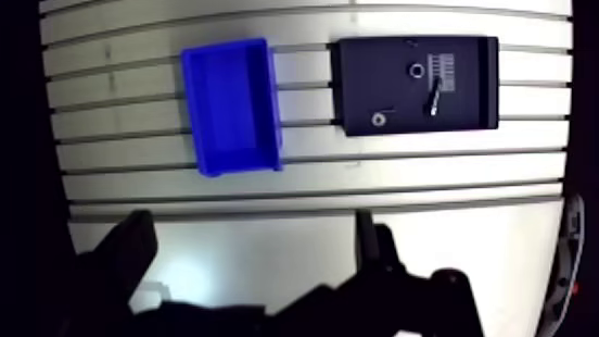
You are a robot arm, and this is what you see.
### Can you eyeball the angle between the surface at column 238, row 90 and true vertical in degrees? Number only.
89

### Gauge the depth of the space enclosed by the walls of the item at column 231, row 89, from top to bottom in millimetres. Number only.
71

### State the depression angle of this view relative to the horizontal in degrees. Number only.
74

